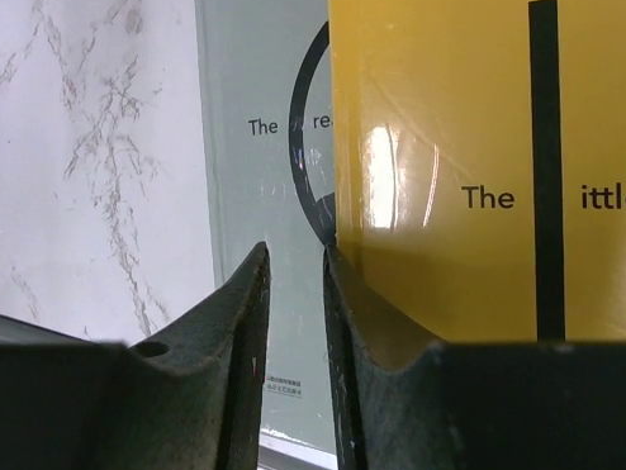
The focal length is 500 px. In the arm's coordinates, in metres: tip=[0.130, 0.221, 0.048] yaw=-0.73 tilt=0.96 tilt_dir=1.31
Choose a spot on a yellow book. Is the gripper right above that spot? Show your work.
Yellow book: at (520, 22)
Where the gripper would land: (329, 244)
Gap right in the picture ≈ 0.061 m
Gap up in the picture ≈ 0.060 m
Picture right, in the arm's axes = (cos(yaw), sin(yaw)) = (cos(-0.73), sin(-0.73)) = (0.745, -0.667)
Picture up, in the arm's axes = (-sin(yaw), cos(yaw)) = (0.667, 0.745)
Move = gap right * picture right + gap up * picture up = 0.061 * (0.745, -0.667) + 0.060 * (0.667, 0.745) = (0.085, 0.004) m
New position = tip + move = (0.130, 0.221) + (0.085, 0.004) = (0.215, 0.225) m
Distance to move = sqrt(0.085^2 + 0.004^2) = 0.085 m
Lined up (within 0.02 m)? 0.085 >= 0.02, so no
